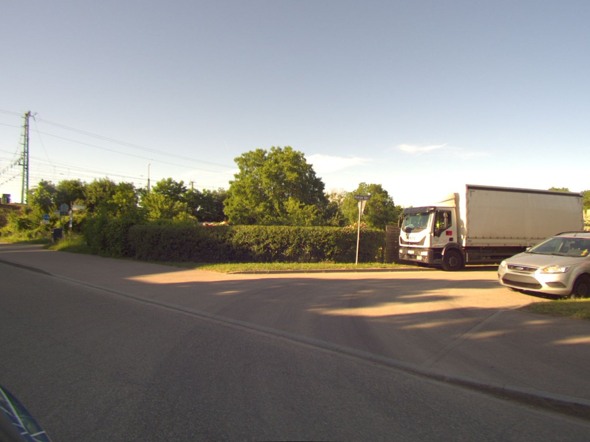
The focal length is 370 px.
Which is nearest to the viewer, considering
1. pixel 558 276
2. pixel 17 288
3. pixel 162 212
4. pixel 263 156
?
pixel 558 276

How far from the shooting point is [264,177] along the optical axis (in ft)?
161

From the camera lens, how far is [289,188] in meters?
49.9

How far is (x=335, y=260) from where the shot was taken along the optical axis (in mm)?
16609

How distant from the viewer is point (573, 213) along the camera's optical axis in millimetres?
17502

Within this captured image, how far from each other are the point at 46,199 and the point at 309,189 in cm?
4205

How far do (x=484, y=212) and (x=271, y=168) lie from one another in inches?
1480

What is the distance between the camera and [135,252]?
18301 millimetres

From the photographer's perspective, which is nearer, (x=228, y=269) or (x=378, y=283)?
(x=378, y=283)

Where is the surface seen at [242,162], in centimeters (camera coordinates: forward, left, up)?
(5340, 757, 822)

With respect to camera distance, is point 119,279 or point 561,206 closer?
point 119,279

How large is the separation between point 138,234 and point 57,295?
8.85 metres

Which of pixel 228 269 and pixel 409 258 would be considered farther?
pixel 409 258

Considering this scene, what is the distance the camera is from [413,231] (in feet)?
52.4

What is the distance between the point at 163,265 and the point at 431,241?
12024 millimetres

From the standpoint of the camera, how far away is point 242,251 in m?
16.3

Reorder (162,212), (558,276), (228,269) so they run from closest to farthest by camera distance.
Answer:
(558,276), (228,269), (162,212)

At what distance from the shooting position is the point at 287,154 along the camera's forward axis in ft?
176

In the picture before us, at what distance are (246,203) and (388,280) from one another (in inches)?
1580

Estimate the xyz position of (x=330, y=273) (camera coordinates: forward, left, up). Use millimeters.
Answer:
(14088, -1385, -1941)

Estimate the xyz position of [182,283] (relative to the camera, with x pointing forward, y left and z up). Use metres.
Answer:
(11.61, 3.53, -1.89)

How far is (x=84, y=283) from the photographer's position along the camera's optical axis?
11760 mm

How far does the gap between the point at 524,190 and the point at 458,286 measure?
8.99 metres
